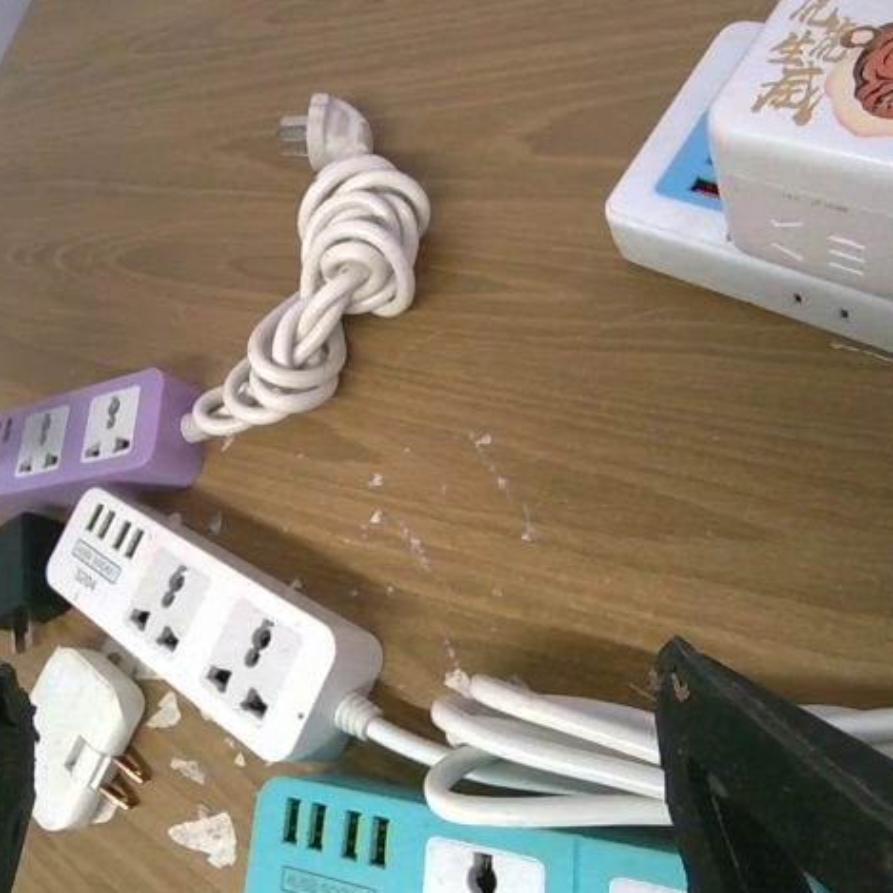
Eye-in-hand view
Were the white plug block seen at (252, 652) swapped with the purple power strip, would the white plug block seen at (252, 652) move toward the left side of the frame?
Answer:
yes
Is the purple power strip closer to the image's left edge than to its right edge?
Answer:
yes
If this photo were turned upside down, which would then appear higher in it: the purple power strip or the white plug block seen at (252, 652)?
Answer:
the white plug block
